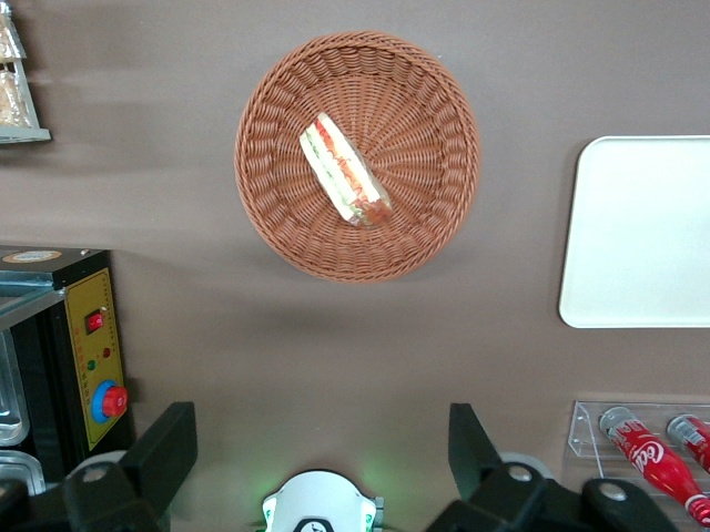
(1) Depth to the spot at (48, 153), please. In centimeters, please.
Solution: Its depth is about 56.7 centimeters.
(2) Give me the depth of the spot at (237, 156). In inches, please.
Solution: The spot at (237, 156) sits about 20.2 inches away.
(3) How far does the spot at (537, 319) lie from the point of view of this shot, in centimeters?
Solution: 62.5 centimeters, roughly.
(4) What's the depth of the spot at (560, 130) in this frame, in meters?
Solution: About 0.550 meters from the camera.
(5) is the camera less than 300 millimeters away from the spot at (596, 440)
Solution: No
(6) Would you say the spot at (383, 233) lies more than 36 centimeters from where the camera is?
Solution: Yes
